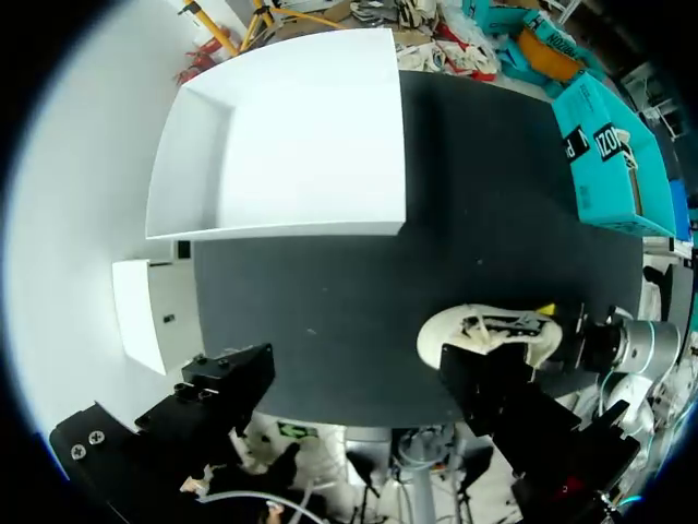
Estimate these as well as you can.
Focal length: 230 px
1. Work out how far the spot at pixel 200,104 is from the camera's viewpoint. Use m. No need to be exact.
0.29 m from the camera.
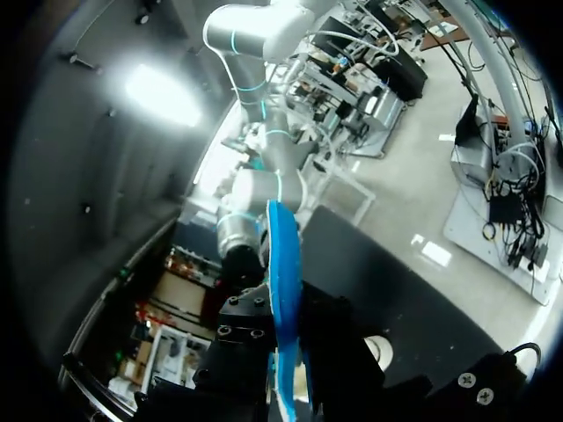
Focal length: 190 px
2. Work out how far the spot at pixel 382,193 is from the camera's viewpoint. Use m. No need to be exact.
1.43 m from the camera.
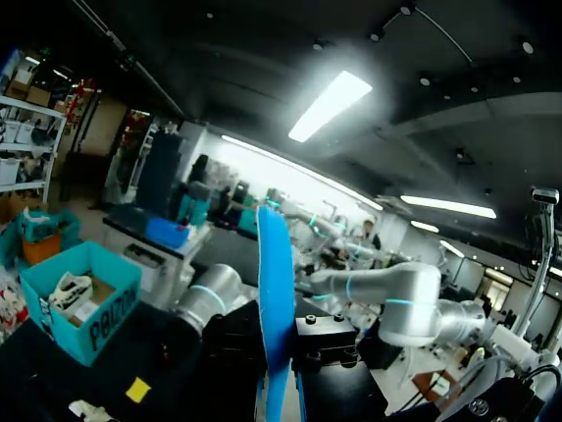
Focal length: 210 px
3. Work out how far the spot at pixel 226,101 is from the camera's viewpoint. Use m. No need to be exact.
4.20 m from the camera.
